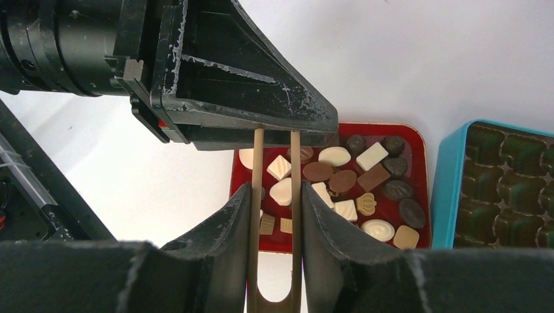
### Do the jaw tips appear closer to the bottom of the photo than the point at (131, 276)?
No.

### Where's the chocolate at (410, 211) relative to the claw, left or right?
The chocolate at (410, 211) is positioned to the gripper's right.

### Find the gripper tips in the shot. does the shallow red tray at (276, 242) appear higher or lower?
The shallow red tray at (276, 242) is lower in the shot.

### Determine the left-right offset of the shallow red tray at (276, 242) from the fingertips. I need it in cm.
In the left-right direction, the shallow red tray at (276, 242) is displaced from the claw by 0.2cm left.

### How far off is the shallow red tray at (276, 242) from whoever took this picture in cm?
In camera coordinates, the shallow red tray at (276, 242) has a depth of 34.0cm.

